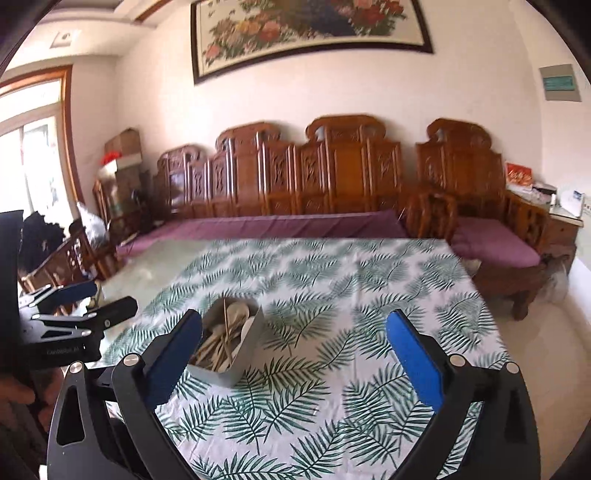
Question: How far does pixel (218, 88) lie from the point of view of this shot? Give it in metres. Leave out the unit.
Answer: 1.376

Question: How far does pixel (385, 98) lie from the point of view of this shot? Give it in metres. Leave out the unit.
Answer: 1.156

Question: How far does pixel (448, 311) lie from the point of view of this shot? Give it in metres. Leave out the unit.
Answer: 0.440

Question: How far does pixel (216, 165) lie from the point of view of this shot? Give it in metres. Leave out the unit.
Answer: 1.609

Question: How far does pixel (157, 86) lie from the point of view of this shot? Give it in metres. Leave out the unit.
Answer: 1.438

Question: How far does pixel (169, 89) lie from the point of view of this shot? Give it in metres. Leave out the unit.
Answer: 1.437

